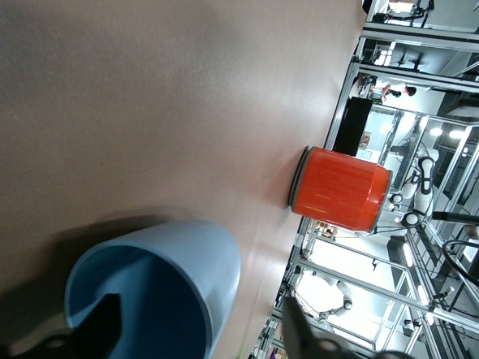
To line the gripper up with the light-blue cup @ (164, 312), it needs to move 25 mm left.
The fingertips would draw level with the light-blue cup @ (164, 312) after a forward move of 30 mm.
